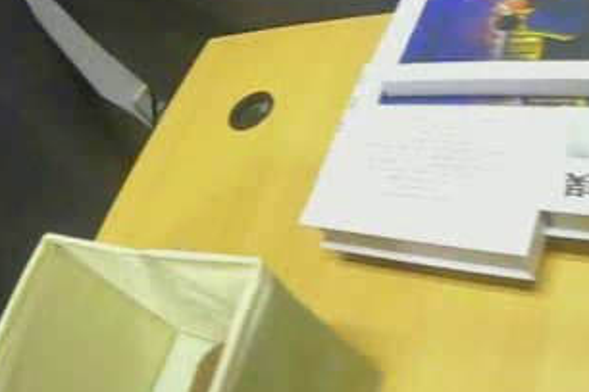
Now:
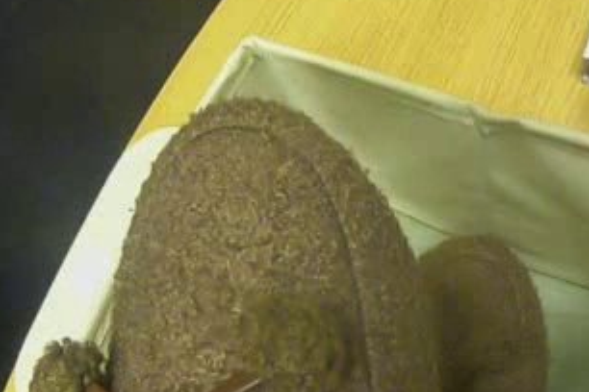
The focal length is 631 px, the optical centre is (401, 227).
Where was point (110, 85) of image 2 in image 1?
hidden
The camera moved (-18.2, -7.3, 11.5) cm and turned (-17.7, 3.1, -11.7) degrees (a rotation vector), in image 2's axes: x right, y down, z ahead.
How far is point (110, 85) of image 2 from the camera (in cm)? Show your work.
Same point in image 1: hidden, so can't triangulate
Depth by eye ~ 75.5 cm
